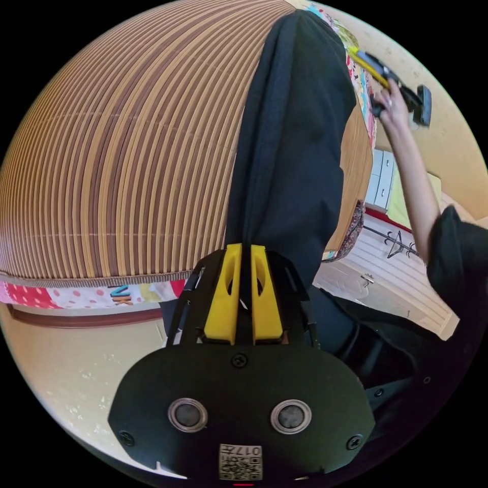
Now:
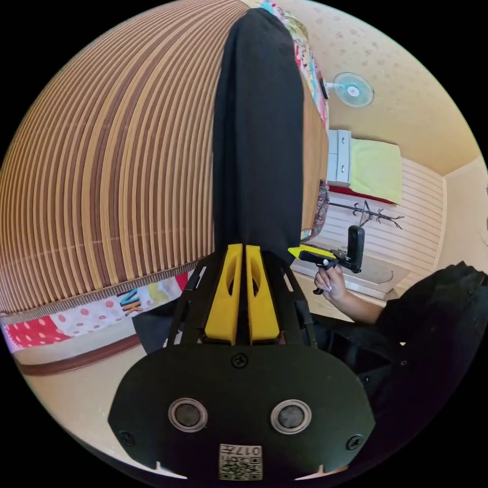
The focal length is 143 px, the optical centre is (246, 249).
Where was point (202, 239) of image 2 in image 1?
[208, 248]
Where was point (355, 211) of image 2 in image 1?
[387, 239]
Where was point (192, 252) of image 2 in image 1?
[194, 259]
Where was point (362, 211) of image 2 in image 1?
[394, 241]
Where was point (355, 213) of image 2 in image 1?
[386, 242]
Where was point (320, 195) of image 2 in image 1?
[355, 217]
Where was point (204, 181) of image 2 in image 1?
[219, 184]
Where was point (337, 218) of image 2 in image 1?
[368, 244]
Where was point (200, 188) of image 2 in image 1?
[213, 192]
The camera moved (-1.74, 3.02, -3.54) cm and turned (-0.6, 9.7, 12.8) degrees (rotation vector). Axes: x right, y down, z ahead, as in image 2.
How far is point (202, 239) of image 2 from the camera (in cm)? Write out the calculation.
Match in image 1: (208, 248)
Lens distortion: small
Without the rotation = (208, 248) rotated by (0.6, -9.7, -12.8) degrees = (181, 258)
Disparity in x = 181 − 202 = -21 px
Pixels from centre = 181 − 246 = -65 px
Depth = (focal length × move right − pixels from centre × move ahead) ÷ disparity = (143 × (-1.74) − (-65) × (-3.54)) ÷ (-21) = (-248.82 − 230.1) ÷ (-21) = -478.92 ÷ (-21) = 22.8 cm
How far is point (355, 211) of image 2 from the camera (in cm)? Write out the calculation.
Match in image 1: (387, 239)
Lens distortion: too large to triangulate
Depth ≈ 206.8 cm
